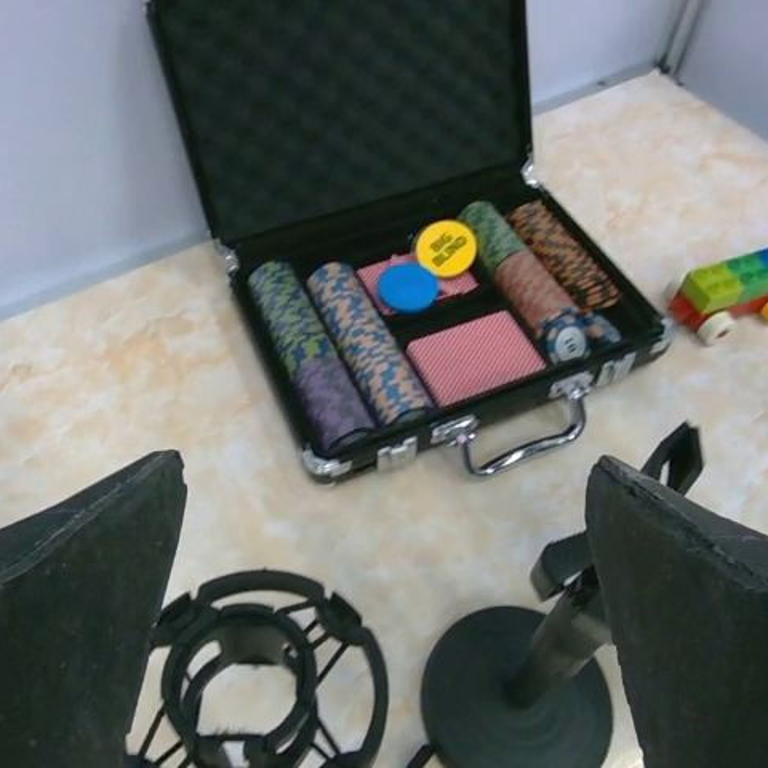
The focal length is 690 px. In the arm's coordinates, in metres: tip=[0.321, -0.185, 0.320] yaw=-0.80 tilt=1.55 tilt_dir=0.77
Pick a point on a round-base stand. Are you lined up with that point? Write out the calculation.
Round-base stand: pixel (487, 735)
Spot straight below the gripper: (379, 760)
Gap right in the picture ≈ 0.059 m
Gap up in the picture ≈ 0.009 m
Picture right, in the arm's axes = (cos(yaw), sin(yaw)) = (cos(-0.80), sin(-0.80)) = (0.697, -0.717)
Picture up, in the arm's axes = (-sin(yaw), cos(yaw)) = (0.717, 0.697)
Move = gap right · picture right + gap up · picture up = 0.059 · (0.697, -0.717) + 0.009 · (0.717, 0.697) = (0.048, -0.036) m
Target = tip + move = (0.321, -0.185) + (0.048, -0.036) = (0.369, -0.221) m
Length of the move = √(0.048² + (-0.036)²) = 0.060 m
Lined up (within 0.02 m)? 0.060 ≥ 0.02, so no
